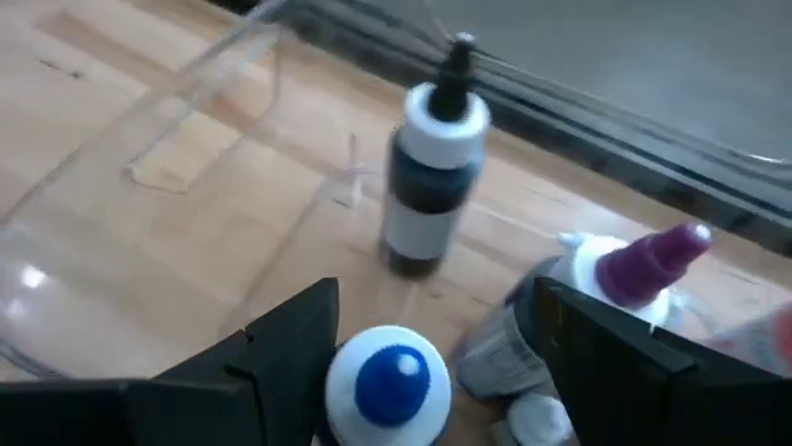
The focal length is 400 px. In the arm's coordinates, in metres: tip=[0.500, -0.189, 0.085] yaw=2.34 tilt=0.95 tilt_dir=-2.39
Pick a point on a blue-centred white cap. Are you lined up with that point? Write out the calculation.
Blue-centred white cap: at (386, 379)
Spot straight below the gripper: (421, 373)
Error right in the image ≈ -0.014 m
Error up in the image ≈ -0.029 m
Image right, in the arm's axes = (cos(yaw), sin(yaw)) = (cos(2.34), sin(2.34)) = (-0.696, 0.718)
Image up, in the arm's axes = (-sin(yaw), cos(yaw)) = (-0.718, -0.696)
Move = error right × image right + error up × image up = -0.014 × (-0.696, 0.718) + (-0.029) × (-0.718, -0.696) = (0.031, 0.010) m
New position = tip + move = (0.500, -0.189) + (0.031, 0.010) = (0.531, -0.179) m
Distance to move = √(0.031² + 0.010²) = 0.033 m
Lined up (within 0.02 m)? 0.033 ≥ 0.02, so no
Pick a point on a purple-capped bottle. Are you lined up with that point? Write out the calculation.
Purple-capped bottle: at (637, 268)
Spot straight below the gripper: (421, 373)
Error right in the image ≈ 0.054 m
Error up in the image ≈ 0.007 m
Image right, in the arm's axes = (cos(yaw), sin(yaw)) = (cos(2.34), sin(2.34)) = (-0.696, 0.718)
Image up, in the arm's axes = (-sin(yaw), cos(yaw)) = (-0.718, -0.696)
Move = error right × image right + error up × image up = 0.054 × (-0.696, 0.718) + 0.007 × (-0.718, -0.696) = (-0.043, 0.034) m
New position = tip + move = (0.500, -0.189) + (-0.043, 0.034) = (0.457, -0.155) m
Distance to move = √((-0.043)² + 0.034²) = 0.055 m
Lined up (within 0.02 m)? 0.055 ≥ 0.02, so no
